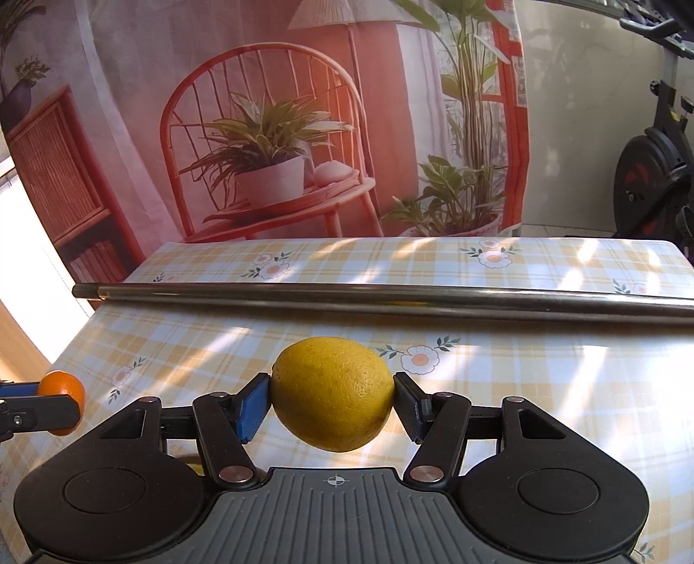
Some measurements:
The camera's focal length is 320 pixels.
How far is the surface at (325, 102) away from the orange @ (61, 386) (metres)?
0.628 metres
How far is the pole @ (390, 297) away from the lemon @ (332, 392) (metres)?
0.182 metres
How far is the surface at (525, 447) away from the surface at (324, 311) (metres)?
0.260 metres
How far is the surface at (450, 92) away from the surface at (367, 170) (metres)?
0.286 metres
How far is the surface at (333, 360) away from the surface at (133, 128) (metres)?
0.622 metres
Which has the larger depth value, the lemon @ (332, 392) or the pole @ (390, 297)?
the pole
